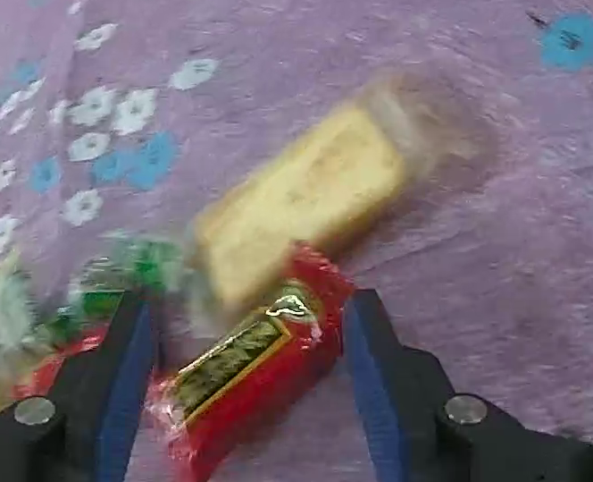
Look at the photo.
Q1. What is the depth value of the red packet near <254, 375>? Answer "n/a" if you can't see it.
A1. approx. 0.131m

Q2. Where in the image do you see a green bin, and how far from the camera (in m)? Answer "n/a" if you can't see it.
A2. n/a

